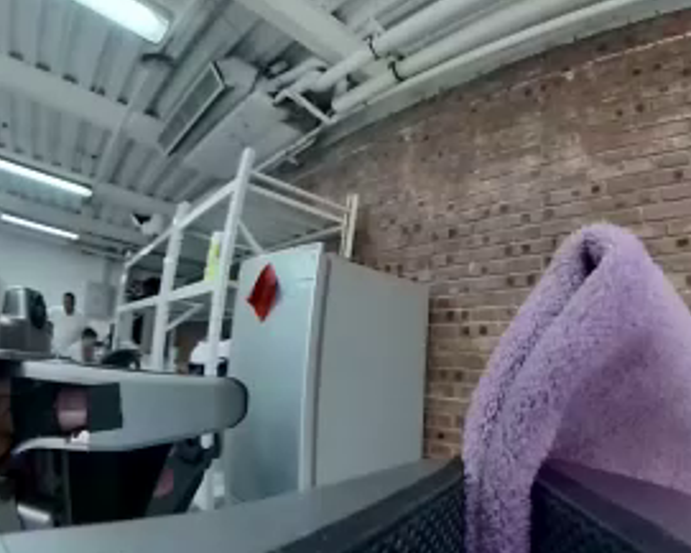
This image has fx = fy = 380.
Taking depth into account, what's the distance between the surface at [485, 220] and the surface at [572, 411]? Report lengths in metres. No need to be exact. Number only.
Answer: 1.5
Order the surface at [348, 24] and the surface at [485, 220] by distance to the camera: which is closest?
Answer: surface at [485, 220]
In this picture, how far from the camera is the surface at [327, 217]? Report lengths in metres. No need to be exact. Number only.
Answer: 2.0
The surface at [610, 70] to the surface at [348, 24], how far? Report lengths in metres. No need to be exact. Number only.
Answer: 1.4
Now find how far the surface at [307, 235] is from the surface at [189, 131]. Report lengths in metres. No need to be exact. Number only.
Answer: 1.2
